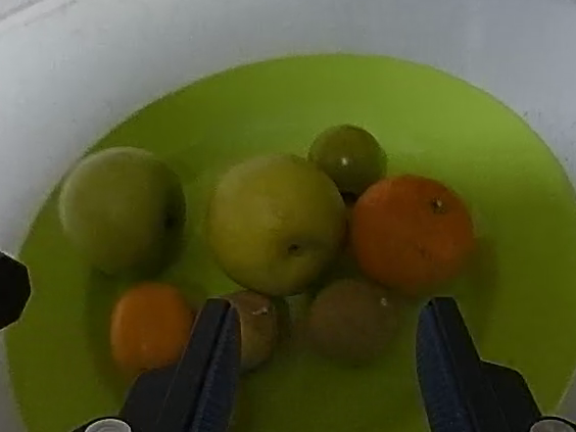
1. If the small orange @ (412, 225) had to be moved to sit on the centre marker, should it go right or left?
left
2. If a laser pointer held at the green apple @ (276, 220) put its dot on the small orange @ (412, 225), in which direction across the image was it shining, left or right?
right
